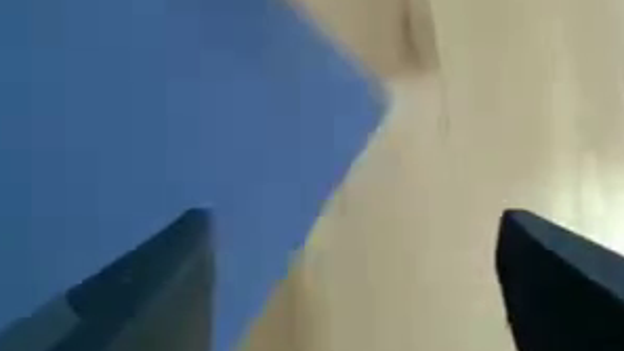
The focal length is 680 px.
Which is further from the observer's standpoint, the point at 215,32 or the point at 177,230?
the point at 215,32

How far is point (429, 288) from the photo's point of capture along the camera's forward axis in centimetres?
18.8

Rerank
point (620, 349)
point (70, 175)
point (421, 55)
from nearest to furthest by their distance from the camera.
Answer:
point (620, 349) < point (70, 175) < point (421, 55)

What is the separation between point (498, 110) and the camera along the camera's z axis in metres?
0.20

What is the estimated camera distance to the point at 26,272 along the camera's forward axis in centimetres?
13.5

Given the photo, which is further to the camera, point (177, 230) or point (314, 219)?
point (314, 219)

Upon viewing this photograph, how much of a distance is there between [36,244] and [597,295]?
4.12 inches

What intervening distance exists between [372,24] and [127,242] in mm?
85

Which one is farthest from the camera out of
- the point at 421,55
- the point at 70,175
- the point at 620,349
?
the point at 421,55

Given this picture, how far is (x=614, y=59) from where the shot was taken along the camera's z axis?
23.1 centimetres

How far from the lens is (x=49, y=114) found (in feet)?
0.45

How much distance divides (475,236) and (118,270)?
0.14m

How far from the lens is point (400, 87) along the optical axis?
7.24 inches

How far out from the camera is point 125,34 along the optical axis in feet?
0.48

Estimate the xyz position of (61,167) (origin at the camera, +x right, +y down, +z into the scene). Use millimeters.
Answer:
(-51, -2, 139)

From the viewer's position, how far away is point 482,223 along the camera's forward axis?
19.8 centimetres

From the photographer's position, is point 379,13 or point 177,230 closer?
point 177,230

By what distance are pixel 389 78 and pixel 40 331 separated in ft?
0.43

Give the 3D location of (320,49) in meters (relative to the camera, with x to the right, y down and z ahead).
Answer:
(0.002, -0.032, 0.171)

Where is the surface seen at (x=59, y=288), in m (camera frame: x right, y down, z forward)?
(-0.051, 0.023, 0.139)

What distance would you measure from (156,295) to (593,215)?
0.605ft

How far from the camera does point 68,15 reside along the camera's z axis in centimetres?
14.0

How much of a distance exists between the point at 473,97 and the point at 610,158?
0.209 ft
